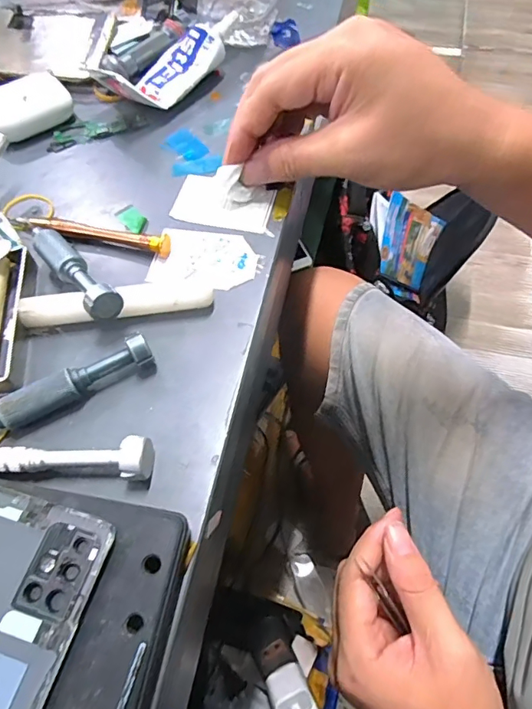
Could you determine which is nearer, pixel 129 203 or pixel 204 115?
pixel 129 203

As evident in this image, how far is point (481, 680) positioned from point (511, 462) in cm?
22.0

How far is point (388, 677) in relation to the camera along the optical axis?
0.836ft

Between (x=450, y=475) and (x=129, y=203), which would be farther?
(x=450, y=475)

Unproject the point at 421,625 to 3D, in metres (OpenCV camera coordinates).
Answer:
(0.085, 0.148, 0.260)

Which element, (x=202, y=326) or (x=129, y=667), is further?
(x=202, y=326)

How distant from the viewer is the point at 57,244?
26.0 centimetres

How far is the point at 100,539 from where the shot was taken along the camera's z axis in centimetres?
18.3

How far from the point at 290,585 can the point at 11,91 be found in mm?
786

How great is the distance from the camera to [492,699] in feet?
0.806

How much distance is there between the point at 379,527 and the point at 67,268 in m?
0.235

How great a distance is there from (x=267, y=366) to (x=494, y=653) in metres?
0.420

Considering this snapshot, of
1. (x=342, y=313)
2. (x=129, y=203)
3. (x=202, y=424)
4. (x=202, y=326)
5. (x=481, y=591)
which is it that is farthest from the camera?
(x=342, y=313)

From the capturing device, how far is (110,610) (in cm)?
17.3

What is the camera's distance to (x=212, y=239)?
11.20 inches

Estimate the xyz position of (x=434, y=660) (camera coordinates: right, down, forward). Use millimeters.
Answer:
(88, 161, 251)

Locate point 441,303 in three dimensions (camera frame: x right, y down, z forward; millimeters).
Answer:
(362, -105, 990)

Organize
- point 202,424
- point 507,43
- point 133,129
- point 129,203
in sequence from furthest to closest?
point 507,43, point 133,129, point 129,203, point 202,424

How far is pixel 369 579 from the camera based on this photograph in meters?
0.279

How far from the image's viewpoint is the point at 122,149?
0.327 m

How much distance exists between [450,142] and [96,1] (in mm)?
327

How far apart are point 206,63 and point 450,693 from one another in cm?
41.7

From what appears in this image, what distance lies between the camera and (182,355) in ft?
0.802
